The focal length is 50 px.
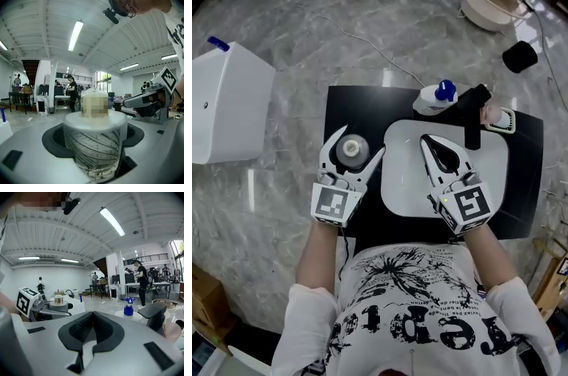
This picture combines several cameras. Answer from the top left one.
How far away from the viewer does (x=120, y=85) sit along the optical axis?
5.272m

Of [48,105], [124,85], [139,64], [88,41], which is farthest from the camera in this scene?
[124,85]

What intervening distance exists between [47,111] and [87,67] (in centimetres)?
350.7

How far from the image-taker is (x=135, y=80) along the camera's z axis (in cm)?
404.4

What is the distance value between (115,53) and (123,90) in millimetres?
3795

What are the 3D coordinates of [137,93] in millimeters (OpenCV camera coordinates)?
(4029, 126, 3979)

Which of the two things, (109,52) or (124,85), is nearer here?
(109,52)

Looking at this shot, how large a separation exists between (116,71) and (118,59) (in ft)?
6.054

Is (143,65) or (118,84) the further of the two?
(118,84)

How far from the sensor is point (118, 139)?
6.8 cm

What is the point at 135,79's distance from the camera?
13.400 feet

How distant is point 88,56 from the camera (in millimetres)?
2568

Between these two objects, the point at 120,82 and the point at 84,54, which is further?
the point at 120,82

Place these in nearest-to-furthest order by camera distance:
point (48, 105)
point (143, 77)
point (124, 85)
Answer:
point (48, 105) → point (143, 77) → point (124, 85)

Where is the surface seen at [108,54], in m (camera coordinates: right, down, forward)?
(0.871, -2.054, 2.524)

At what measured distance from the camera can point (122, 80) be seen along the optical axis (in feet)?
16.570

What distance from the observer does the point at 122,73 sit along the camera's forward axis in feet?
16.056

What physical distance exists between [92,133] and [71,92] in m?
2.105

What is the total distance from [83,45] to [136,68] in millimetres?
4444

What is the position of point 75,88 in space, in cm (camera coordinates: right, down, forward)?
(-61.9, -14.2, 201.5)

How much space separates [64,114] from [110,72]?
4.540 meters

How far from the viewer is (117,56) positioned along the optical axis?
256.3cm

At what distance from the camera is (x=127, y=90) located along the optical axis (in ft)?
15.355
